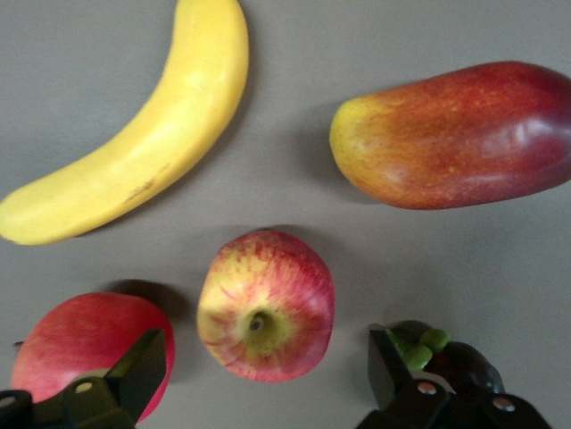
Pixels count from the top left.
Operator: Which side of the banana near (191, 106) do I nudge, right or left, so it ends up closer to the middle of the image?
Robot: left
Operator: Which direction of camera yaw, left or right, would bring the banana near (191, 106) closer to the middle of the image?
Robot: left
